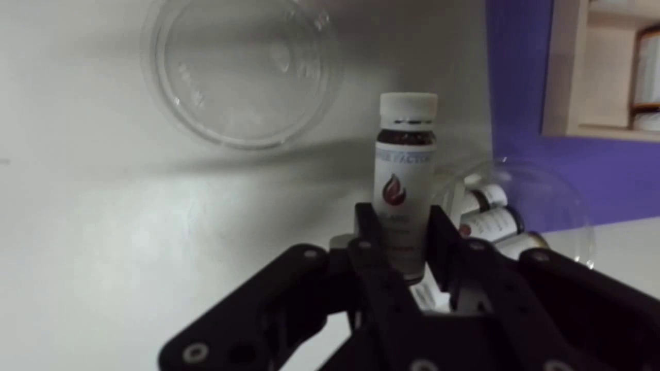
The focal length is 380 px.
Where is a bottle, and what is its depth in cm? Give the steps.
Position in the image: (409, 108)
Endpoints: (374, 186), (431, 189)
Apparent span = √((431 - 374)² + (189 - 186)²) = 57 px
Actual span ≈ 2.3 cm
Distance from the camera = focal length · actual span / apparent span = 380 · 2.3 / 57 = 15.3 cm
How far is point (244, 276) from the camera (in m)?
0.264
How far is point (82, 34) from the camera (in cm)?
22.8
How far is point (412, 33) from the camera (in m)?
0.266
